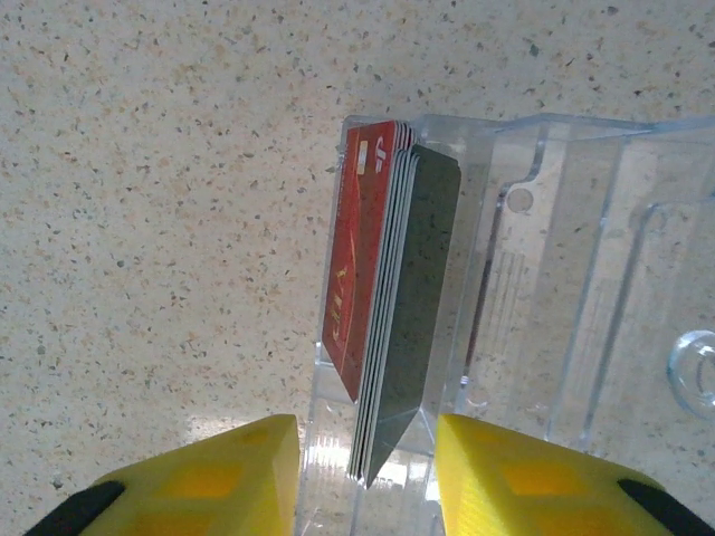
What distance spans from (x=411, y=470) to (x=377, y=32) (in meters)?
0.183

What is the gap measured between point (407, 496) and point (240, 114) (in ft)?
0.597

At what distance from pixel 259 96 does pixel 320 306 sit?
0.087m

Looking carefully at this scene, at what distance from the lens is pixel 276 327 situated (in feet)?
0.624

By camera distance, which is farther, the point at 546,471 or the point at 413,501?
the point at 413,501

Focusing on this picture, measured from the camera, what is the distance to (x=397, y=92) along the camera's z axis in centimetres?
16.4

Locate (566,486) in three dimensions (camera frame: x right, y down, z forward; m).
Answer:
(0.031, 0.032, 0.065)

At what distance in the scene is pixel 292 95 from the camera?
0.553 ft

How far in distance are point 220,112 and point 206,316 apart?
0.284ft

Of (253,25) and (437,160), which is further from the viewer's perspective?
(253,25)

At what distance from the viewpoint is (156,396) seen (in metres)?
0.204

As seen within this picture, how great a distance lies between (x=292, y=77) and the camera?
0.167 meters

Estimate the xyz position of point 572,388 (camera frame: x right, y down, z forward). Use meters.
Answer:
(0.089, 0.048, 0.181)

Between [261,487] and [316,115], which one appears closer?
[261,487]

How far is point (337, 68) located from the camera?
0.165m

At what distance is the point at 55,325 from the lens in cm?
20.3

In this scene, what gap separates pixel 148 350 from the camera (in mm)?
200

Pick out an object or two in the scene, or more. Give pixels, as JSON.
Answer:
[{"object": "credit cards", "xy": [384, 313]}, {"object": "clear case", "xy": [581, 279]}]
